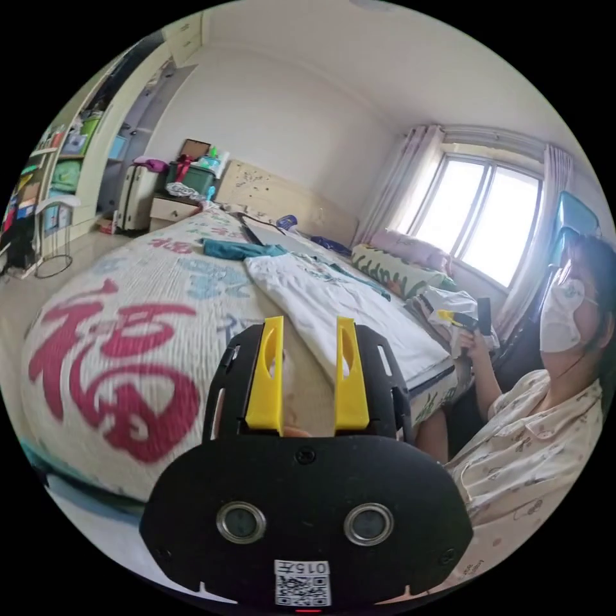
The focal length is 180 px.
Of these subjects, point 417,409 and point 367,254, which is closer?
point 417,409

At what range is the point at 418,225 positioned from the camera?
7.416ft

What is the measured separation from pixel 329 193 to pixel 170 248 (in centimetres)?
280.8

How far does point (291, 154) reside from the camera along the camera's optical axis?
195.1 cm

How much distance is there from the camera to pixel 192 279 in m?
0.320

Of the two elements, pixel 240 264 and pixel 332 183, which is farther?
pixel 332 183

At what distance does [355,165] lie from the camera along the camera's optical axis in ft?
7.615

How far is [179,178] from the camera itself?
1.315 meters

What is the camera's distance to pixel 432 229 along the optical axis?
2.089 m

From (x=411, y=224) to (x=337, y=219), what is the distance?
1.207 meters

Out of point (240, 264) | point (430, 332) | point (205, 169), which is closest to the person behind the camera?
point (240, 264)

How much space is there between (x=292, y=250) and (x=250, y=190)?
1758 mm

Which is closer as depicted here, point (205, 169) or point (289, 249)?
point (289, 249)

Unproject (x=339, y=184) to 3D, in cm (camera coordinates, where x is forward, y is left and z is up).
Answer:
(245.7, -43.6, 208.7)

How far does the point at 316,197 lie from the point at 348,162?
84.7 centimetres

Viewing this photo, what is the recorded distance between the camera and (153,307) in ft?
0.683

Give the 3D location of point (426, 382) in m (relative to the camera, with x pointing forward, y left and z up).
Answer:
(0.361, -0.273, -0.164)

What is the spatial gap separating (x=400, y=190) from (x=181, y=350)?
3.010 meters

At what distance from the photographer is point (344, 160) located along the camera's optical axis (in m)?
2.233

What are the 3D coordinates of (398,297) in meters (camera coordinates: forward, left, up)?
(1.376, -0.712, 0.133)

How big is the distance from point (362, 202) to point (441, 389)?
10.596 feet

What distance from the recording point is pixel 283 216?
2.399 metres

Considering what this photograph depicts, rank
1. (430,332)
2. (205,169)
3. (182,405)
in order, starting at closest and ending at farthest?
(182,405), (430,332), (205,169)
